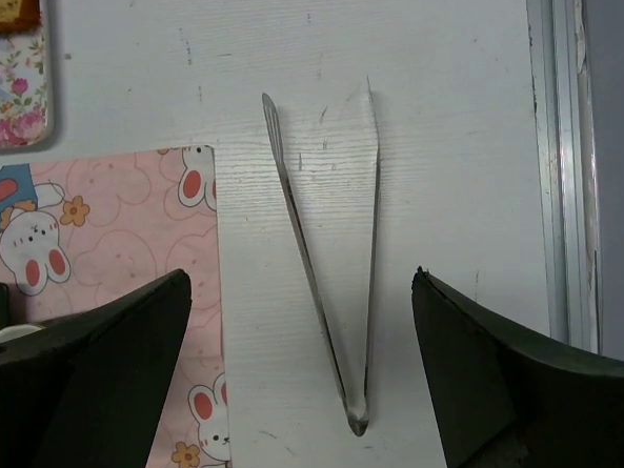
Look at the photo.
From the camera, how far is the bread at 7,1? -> 34.2 centimeters.
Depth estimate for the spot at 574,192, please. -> 32.5 centimeters.
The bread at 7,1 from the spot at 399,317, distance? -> 41.3 centimeters.
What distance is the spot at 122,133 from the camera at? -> 35.9 centimeters.
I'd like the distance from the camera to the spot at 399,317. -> 33.2 centimeters.
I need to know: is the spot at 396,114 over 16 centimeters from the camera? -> Yes.
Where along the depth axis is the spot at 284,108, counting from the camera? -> 34.3 centimeters.
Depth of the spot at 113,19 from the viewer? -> 36.0 centimeters.
